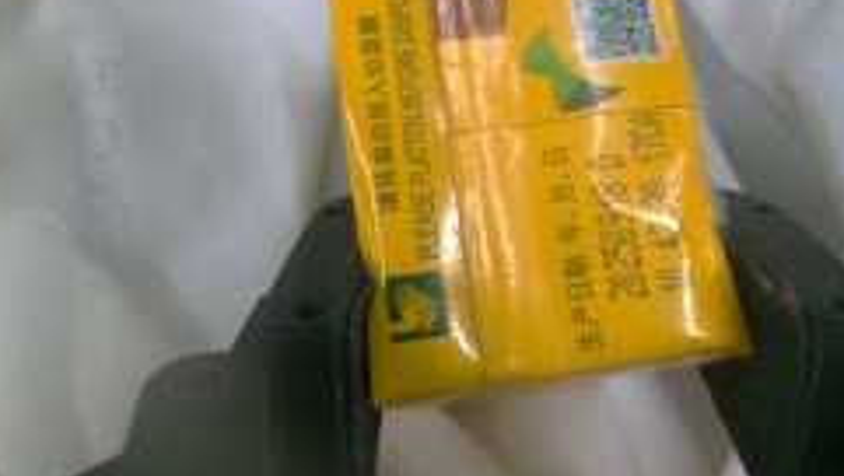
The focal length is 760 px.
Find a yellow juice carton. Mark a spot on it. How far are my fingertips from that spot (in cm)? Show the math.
Where the fingertips would meet: pixel (531, 246), depth: about 11.2 cm
Yellow juice carton: pixel (541, 250), depth: about 8.4 cm
Forward = object depth - fingertip depth = 8.4 - 11.2 = -2.8 cm
Right of the fingertips: about -0.1 cm
Down from the fingertips: about -0.1 cm
Total distance = sqrt(forward^2 + right^2 + down^2) = sqrt((-2.8)^2 + (-0.1)^2 + (-0.1)^2) = 2.8 cm
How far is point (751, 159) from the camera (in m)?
0.170
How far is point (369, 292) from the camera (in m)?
0.081
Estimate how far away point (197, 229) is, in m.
0.147
